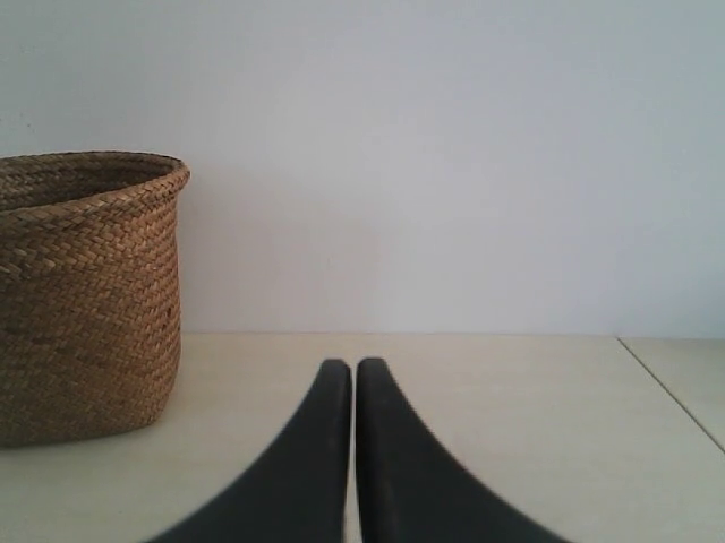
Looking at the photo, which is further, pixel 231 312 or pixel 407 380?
pixel 231 312

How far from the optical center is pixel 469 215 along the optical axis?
664 millimetres

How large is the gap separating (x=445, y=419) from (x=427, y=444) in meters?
0.505

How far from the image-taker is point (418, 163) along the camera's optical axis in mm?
639

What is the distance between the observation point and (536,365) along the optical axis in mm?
657

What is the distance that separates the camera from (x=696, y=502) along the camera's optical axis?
1.512ft

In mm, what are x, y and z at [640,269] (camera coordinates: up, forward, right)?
(-28, 692, 344)

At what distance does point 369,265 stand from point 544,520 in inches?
13.32

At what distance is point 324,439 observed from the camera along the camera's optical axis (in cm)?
8.3

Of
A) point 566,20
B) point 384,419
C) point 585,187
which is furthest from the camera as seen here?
point 585,187

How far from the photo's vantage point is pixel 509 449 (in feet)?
1.703

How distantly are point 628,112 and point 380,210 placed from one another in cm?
29.4

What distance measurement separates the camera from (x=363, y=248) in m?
0.679

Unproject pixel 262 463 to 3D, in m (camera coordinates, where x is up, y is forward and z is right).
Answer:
(-0.030, 0.076, -0.013)

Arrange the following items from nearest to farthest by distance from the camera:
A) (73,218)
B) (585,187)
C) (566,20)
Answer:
1. (73,218)
2. (566,20)
3. (585,187)

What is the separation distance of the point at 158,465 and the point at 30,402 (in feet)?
0.395

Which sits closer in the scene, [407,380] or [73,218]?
[73,218]

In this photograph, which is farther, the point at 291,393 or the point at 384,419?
the point at 291,393

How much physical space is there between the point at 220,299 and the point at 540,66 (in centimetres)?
46.2

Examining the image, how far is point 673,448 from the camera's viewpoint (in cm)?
52.5

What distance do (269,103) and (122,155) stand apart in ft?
0.565

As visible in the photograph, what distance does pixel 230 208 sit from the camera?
0.659m

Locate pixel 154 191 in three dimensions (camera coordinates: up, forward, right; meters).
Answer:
(0.047, 0.474, -0.174)
